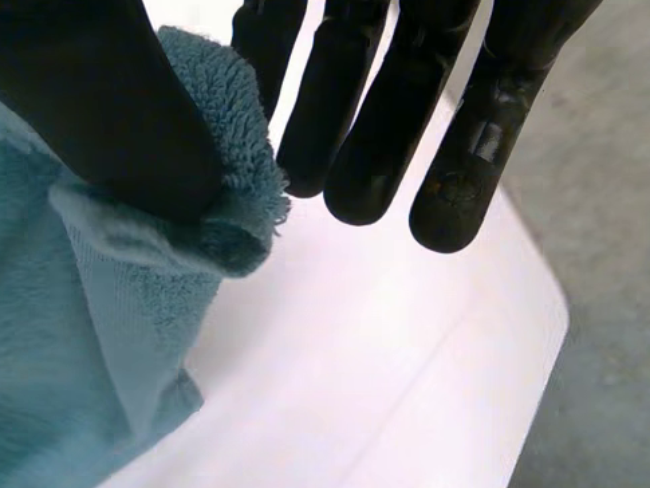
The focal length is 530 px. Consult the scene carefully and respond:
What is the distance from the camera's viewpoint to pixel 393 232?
19.52 inches

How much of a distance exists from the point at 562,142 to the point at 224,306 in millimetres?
461

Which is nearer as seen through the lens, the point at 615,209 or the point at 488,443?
the point at 488,443

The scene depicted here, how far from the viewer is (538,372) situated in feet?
1.891

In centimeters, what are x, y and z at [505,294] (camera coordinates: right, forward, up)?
(19.6, 59.5, -5.5)

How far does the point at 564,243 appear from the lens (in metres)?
0.674

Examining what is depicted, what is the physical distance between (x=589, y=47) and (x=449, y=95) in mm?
157

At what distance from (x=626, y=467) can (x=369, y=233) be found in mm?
551

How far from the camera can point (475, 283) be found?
1.845 feet

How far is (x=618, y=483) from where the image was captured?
30.01 inches

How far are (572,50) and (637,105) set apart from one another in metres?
0.088

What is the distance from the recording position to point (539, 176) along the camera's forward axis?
25.87 inches

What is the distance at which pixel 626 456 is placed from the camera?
74.0 centimetres

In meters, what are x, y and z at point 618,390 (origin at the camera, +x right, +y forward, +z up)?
(0.376, 0.711, -0.189)

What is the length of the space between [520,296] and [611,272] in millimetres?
133

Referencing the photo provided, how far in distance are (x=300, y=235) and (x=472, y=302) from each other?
0.715 feet

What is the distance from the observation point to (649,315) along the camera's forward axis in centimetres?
65.5

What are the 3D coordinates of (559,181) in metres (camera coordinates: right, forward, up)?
(0.277, 0.648, 0.074)

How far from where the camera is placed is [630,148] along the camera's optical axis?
59.6cm

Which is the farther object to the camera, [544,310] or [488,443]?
[544,310]
